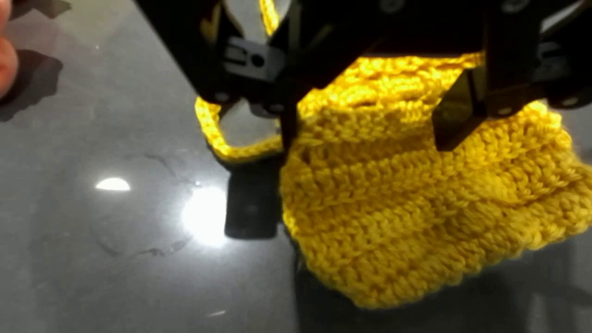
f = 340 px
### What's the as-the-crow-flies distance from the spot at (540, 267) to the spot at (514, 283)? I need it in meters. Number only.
0.017

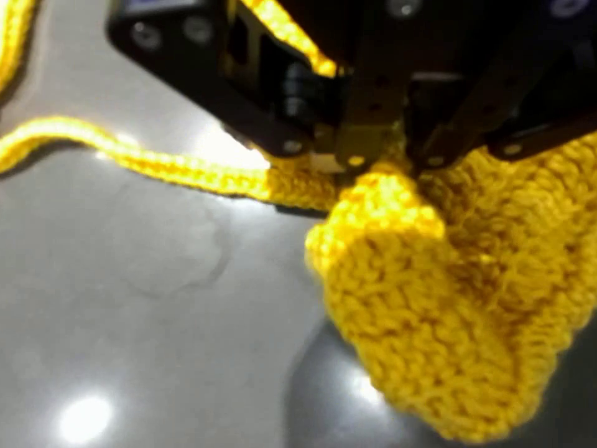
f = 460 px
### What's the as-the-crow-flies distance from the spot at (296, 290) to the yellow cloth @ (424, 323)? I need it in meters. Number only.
0.063

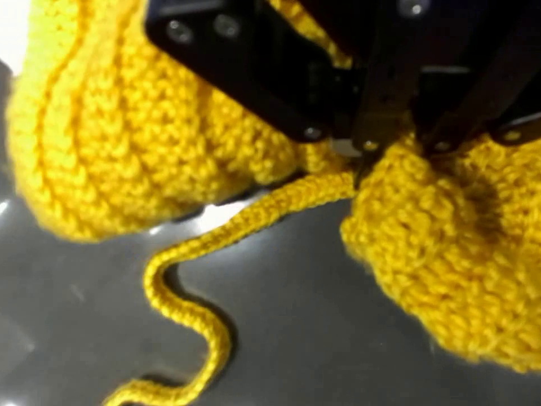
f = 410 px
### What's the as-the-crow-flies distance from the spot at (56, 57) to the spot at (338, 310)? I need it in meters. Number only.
0.151

